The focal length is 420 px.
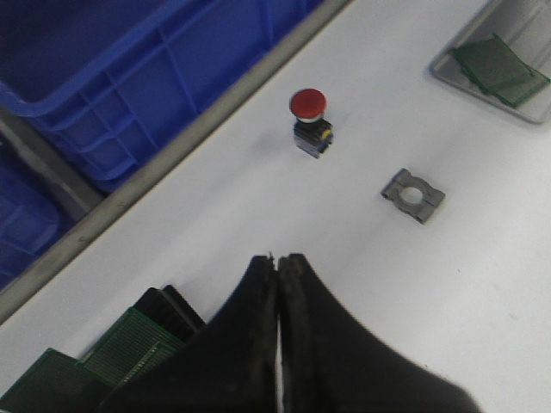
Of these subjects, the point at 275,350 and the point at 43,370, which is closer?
the point at 275,350

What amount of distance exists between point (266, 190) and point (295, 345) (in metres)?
0.397

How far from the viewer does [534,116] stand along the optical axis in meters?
0.468

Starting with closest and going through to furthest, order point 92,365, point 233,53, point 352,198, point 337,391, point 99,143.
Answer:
point 337,391 < point 92,365 < point 99,143 < point 352,198 < point 233,53

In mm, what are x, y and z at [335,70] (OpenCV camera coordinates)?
(78, -154, 556)

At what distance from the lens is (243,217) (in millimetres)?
471

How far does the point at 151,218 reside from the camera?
490 mm

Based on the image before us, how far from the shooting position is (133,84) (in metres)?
0.406

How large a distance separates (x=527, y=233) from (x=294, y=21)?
0.374 m

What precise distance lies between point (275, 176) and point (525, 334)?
0.933 feet

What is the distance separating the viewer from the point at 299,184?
479 mm

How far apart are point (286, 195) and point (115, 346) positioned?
229 millimetres

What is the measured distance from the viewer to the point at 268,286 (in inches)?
4.10

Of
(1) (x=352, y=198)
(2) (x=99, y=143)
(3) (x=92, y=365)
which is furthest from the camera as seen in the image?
(1) (x=352, y=198)

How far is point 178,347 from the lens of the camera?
358 millimetres

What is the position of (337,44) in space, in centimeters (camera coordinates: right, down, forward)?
(8.3, -19.6, 57.9)

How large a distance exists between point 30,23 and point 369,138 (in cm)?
48.9

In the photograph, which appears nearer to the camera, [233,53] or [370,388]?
[370,388]

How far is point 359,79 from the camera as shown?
21.35 inches

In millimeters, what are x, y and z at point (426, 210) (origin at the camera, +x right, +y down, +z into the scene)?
(150, 23, 424)

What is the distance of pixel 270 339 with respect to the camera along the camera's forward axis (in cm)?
9.2

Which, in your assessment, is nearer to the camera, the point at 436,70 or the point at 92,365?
the point at 92,365

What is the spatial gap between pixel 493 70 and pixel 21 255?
0.564 metres
